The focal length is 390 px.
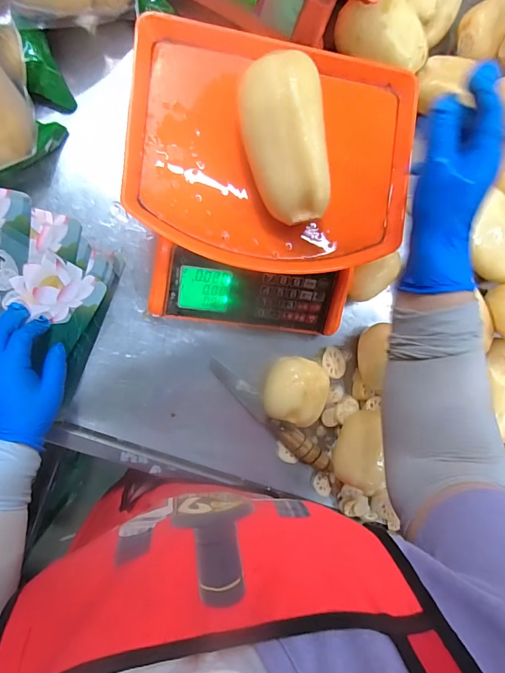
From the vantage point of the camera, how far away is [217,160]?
0.41 meters

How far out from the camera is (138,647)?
177mm

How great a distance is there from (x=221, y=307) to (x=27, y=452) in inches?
10.31

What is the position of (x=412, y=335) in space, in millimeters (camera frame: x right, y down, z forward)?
(141, 0, 350)

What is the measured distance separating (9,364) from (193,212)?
0.797 ft

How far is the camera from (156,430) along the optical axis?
1.639 feet

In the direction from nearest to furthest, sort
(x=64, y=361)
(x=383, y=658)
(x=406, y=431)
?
(x=383, y=658)
(x=406, y=431)
(x=64, y=361)

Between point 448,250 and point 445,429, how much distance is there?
150 mm

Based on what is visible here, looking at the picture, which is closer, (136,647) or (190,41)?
(136,647)

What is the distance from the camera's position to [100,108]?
0.50 meters

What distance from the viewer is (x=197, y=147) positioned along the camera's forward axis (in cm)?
40.3

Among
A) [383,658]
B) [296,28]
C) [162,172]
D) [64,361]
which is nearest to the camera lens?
[383,658]

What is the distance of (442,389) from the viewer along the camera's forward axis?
0.34m

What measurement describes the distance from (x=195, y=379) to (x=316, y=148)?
0.30 m

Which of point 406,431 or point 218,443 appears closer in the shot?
point 406,431

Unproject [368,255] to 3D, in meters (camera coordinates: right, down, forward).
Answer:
(0.124, -0.086, 0.427)

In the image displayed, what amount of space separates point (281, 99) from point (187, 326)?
10.74 inches

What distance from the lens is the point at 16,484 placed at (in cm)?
37.2

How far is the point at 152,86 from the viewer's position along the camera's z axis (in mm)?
390

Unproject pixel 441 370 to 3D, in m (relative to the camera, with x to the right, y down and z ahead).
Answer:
(0.163, 0.030, 0.340)

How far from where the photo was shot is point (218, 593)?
202 millimetres

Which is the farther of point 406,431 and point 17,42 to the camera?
point 17,42

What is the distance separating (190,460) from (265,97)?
409 millimetres
